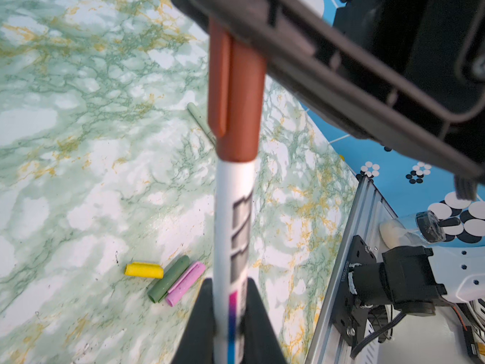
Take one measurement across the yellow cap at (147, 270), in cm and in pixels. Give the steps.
Real span: about 4.1 cm
Edges: (126, 268), (164, 272)
Apparent span = sqrt((164 - 126)^2 + (272 - 268)^2) = 38 px
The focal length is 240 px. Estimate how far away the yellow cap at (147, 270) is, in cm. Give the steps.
Depth = focal length * real span / apparent span = 240 * 4.1 / 38 = 25.9 cm
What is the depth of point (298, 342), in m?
0.35
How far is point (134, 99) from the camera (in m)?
0.36
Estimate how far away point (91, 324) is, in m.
0.23
